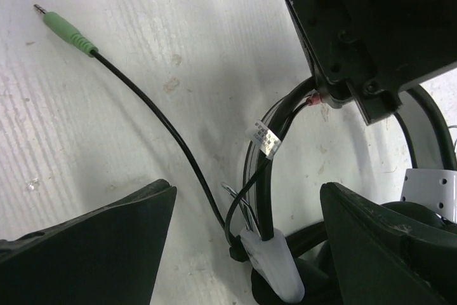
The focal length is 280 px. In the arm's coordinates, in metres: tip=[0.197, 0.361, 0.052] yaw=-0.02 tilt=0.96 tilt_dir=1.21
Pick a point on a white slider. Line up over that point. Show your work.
White slider: at (274, 264)
Spot straight below the gripper: (246, 185)
Offset right in the image ≈ 0.010 m
Offset up in the image ≈ -0.039 m
Image right, in the arm's axes = (cos(yaw), sin(yaw)) = (cos(-0.02), sin(-0.02)) = (1.000, -0.020)
Image up, in the arm's axes = (-sin(yaw), cos(yaw)) = (0.020, 1.000)
Move = offset right × image right + offset up × image up = 0.010 × (1.000, -0.020) + (-0.039) × (0.020, 1.000) = (0.009, -0.039) m
Goal = tip + move = (0.197, 0.361) + (0.009, -0.039) = (0.206, 0.322) m
Length of the move = √(0.009² + (-0.039)²) = 0.040 m
Lined up before the move (within 0.02 m)? 0.040 ≥ 0.02, so no
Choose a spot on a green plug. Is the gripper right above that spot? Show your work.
Green plug: at (64, 28)
Spot straight below the gripper: (246, 185)
Offset right in the image ≈ -0.090 m
Offset up in the image ≈ 0.086 m
Image right, in the arm's axes = (cos(yaw), sin(yaw)) = (cos(-0.02), sin(-0.02)) = (1.000, -0.020)
Image up, in the arm's axes = (-sin(yaw), cos(yaw)) = (0.020, 1.000)
Move = offset right × image right + offset up × image up = -0.090 × (1.000, -0.020) + 0.086 × (0.020, 1.000) = (-0.088, 0.088) m
Goal = tip + move = (0.197, 0.361) + (-0.088, 0.088) = (0.109, 0.449) m
Length of the move = √((-0.088)² + 0.088²) = 0.124 m
Lined up (within 0.02 m)? 0.124 ≥ 0.02, so no
